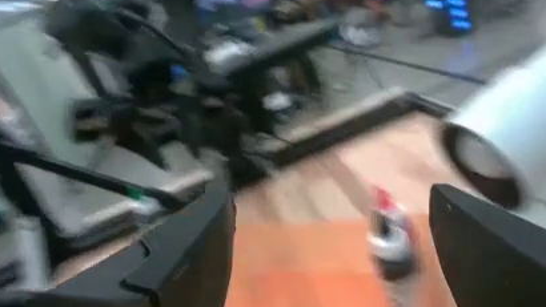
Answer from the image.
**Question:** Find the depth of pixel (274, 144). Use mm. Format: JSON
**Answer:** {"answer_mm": 903}

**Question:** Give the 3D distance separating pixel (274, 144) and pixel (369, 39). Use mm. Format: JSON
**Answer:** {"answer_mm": 4246}

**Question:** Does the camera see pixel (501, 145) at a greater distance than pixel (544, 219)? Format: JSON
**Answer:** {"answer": false}

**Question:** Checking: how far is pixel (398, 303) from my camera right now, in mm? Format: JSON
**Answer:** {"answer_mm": 374}

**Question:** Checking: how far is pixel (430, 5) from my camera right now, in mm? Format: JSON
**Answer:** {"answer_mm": 4317}

